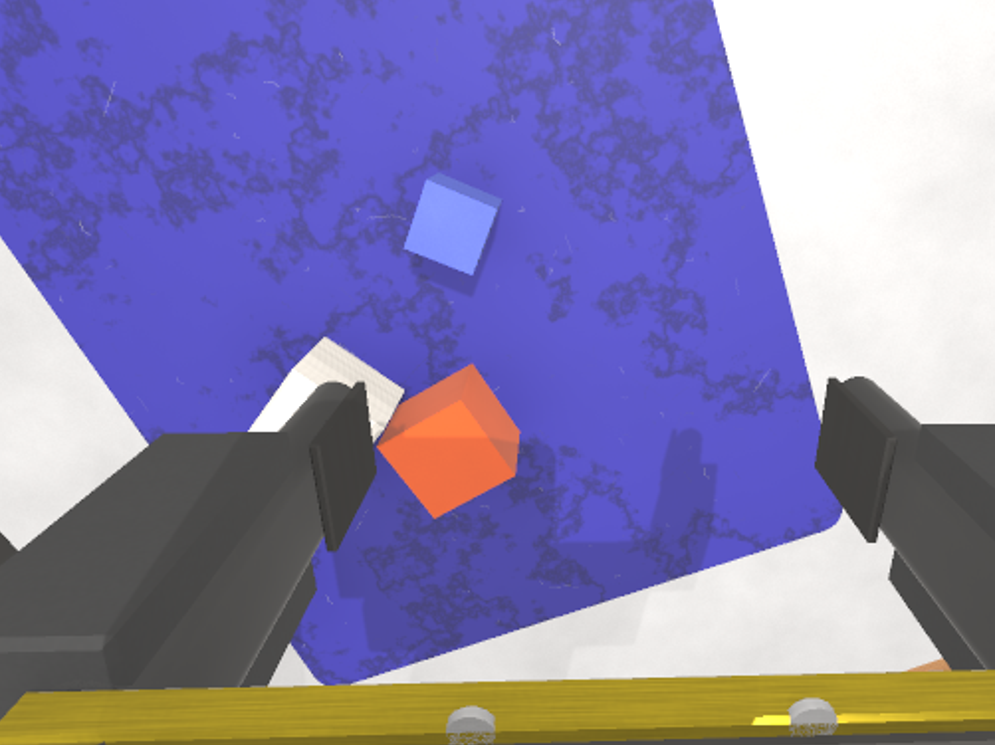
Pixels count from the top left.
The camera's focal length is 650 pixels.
What direction, left or right, puts the gripper in line with the cube at [452, 442]? Reply in plain English.
Answer:
My answer: left.
How far is it, along the gripper's heading, from the fingertips to the cube at [452, 222]? Reply in plain English.
Answer:
I'd say 84 mm.
Forward distance along the gripper's pointing direction, fingertips to the cube at [452, 442]? Reply in plain English.
Answer:
72 mm.
does the spot at [851, 88] fall within 110 mm of gripper tips
True or false?
Answer:
False.
The cube at [452, 222], relative to the gripper: left side or right side? Reply in plain English.
Answer:
left
